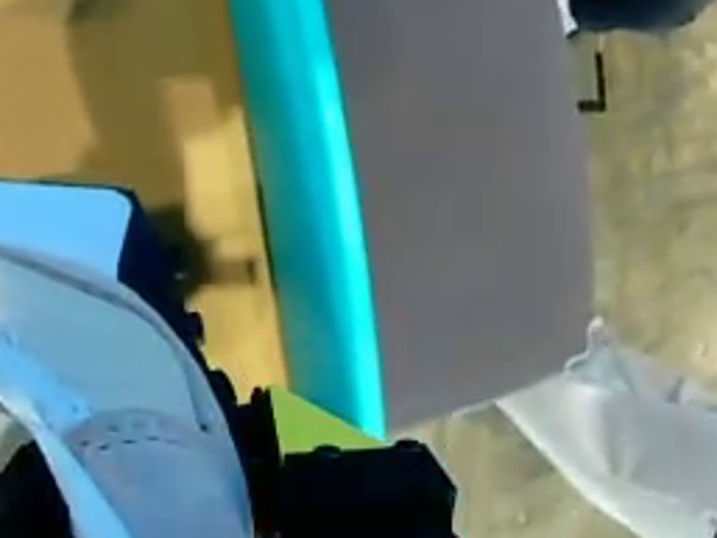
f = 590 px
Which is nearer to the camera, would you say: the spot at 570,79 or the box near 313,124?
Of the spot at 570,79 and the box near 313,124, the lower depth value goes to the box near 313,124.

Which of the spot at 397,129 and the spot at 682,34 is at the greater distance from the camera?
In this photo, of the spot at 397,129 and the spot at 682,34, the more distant one is the spot at 682,34.

